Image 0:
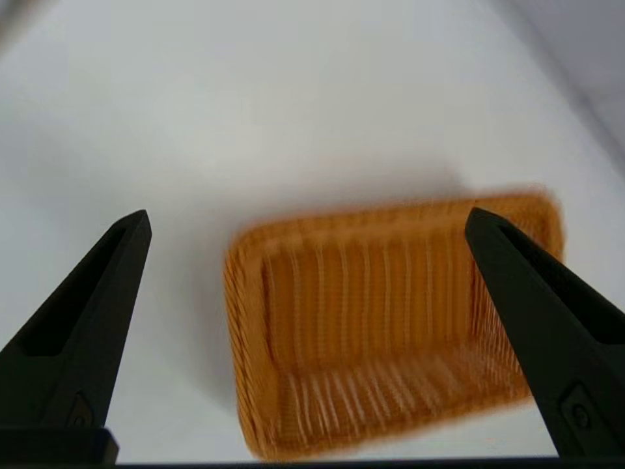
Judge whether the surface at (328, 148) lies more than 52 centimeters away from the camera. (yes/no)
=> no
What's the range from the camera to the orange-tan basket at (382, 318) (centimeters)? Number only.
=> 43.6
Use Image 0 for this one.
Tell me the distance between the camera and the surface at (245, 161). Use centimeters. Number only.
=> 38.3
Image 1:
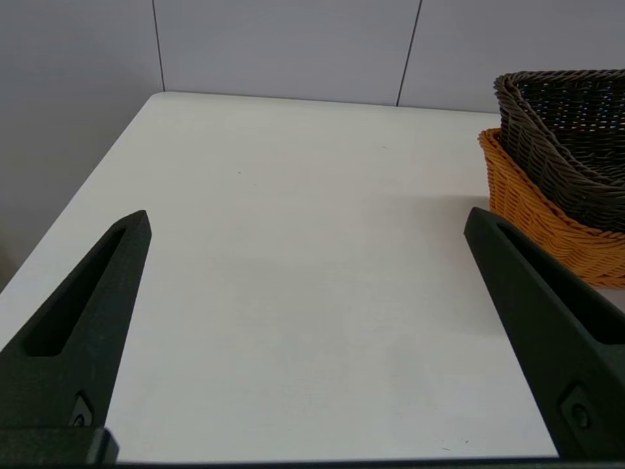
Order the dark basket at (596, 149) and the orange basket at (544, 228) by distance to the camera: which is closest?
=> orange basket
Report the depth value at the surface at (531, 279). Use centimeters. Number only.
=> 9.4
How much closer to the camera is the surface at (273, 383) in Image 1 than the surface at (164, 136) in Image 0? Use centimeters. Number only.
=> 5.6
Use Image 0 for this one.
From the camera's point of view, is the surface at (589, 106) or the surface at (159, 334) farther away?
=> surface at (589, 106)
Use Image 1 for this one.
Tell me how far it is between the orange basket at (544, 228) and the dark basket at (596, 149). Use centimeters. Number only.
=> 23.6
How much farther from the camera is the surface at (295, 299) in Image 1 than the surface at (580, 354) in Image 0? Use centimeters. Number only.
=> 29.1
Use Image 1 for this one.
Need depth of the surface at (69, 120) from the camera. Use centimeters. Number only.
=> 72.5
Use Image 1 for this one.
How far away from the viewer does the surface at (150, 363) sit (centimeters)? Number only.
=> 30.2
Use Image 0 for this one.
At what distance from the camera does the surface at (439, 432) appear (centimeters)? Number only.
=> 48.5
